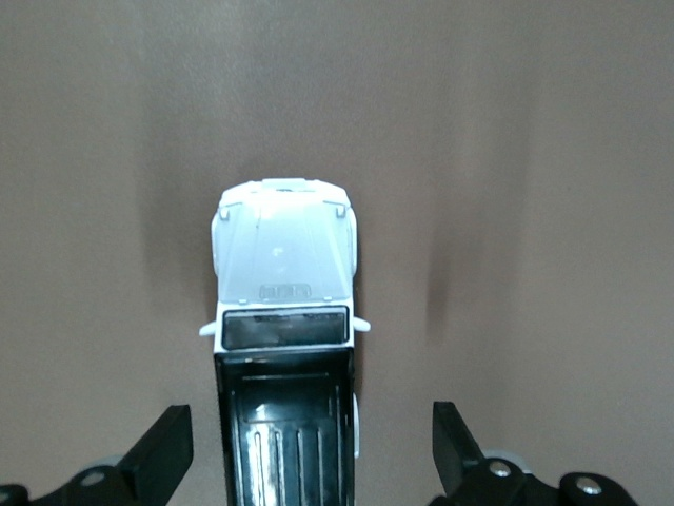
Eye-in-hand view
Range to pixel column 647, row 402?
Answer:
7.7 inches.
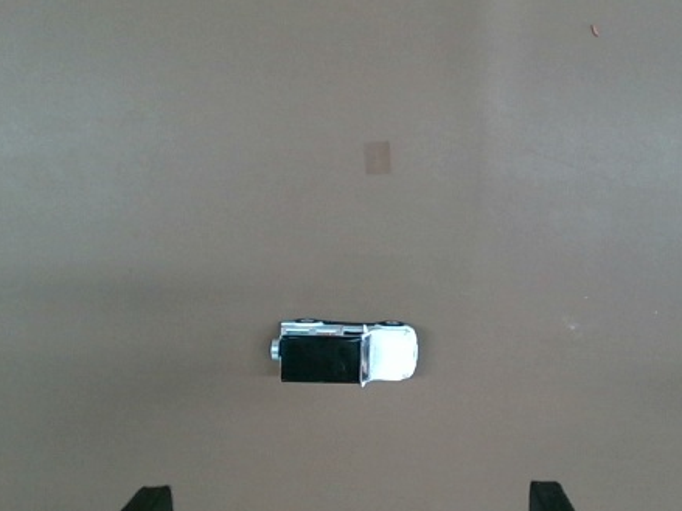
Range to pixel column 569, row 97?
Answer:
21.3 inches.
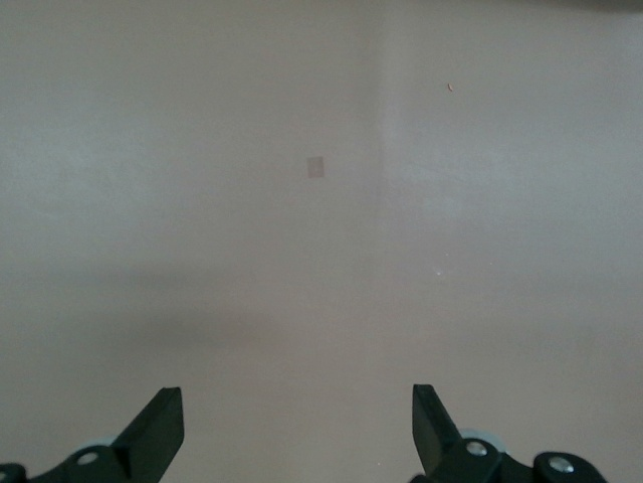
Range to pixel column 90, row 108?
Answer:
21.7 inches.
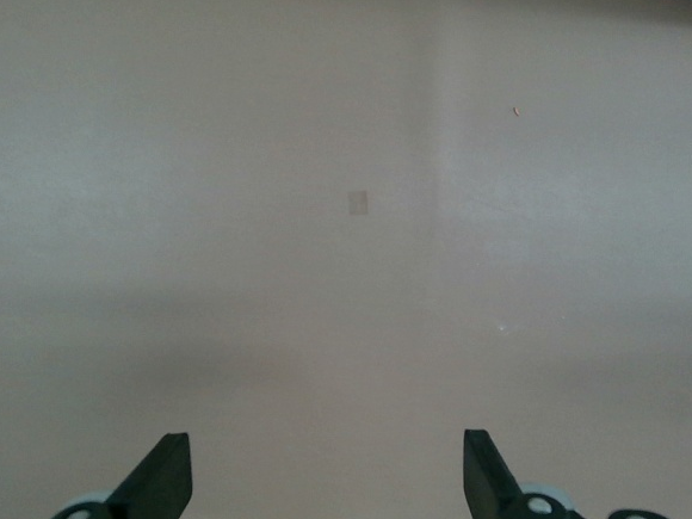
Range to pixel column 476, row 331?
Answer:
23.3 inches.
